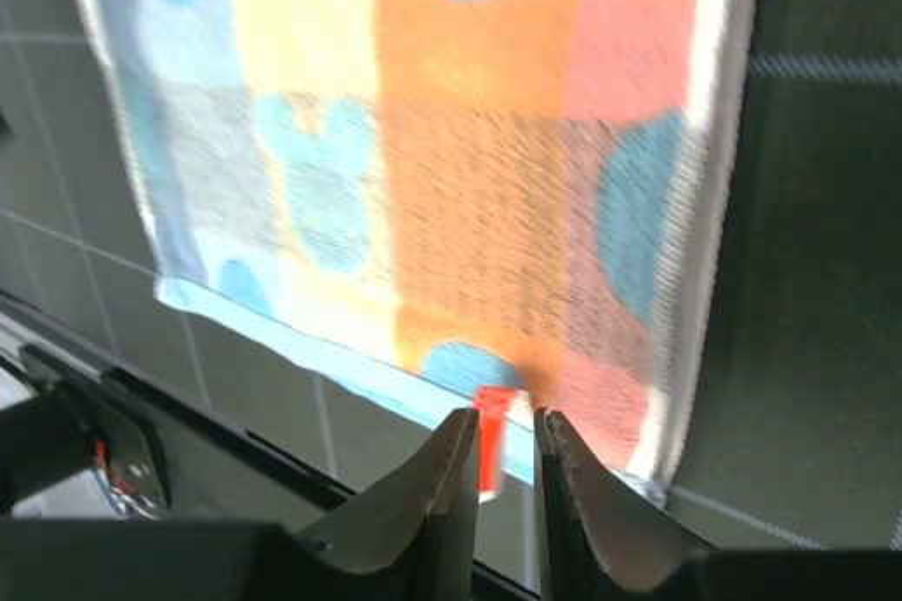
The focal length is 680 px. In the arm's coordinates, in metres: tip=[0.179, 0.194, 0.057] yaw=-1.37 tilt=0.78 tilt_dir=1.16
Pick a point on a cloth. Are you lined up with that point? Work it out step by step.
Cloth: at (416, 143)
Where the gripper would land if lowered vertically: (597, 361)
Error right in the picture ≈ -0.063 m
Error up in the picture ≈ 0.047 m
Picture right, in the arm's axes = (cos(yaw), sin(yaw)) = (cos(-1.37), sin(-1.37)) = (0.199, -0.980)
Picture up, in the arm's axes = (-sin(yaw), cos(yaw)) = (0.980, 0.199)
Move = error right * picture right + error up * picture up = -0.063 * (0.199, -0.980) + 0.047 * (0.980, 0.199) = (0.034, 0.071) m
Target = tip + move = (0.179, 0.194) + (0.034, 0.071) = (0.213, 0.265) m
Distance to move = sqrt(0.034^2 + 0.071^2) = 0.079 m
Lined up (within 0.02 m)? 0.079 >= 0.02, so no
